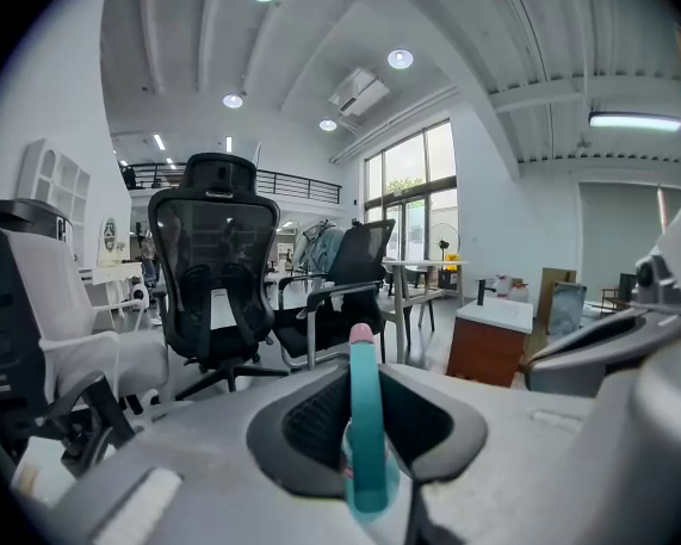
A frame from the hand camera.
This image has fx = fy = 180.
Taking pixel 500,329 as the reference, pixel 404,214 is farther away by 12.2 feet.
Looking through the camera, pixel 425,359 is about 4.1 feet away.
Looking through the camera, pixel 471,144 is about 8.4 feet away.
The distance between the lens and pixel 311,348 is 2.1 feet.
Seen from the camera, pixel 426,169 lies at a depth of 11.9 feet.
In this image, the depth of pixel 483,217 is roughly 8.7 feet.
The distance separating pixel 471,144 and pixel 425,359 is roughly 12.9 feet.
